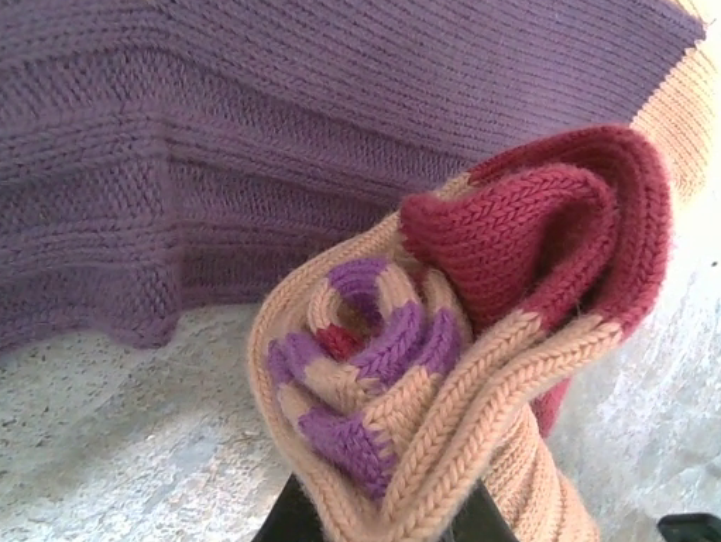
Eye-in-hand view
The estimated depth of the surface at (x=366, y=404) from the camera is 7 cm.
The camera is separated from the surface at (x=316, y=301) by 9 cm.
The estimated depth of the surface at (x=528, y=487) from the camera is 11 cm.
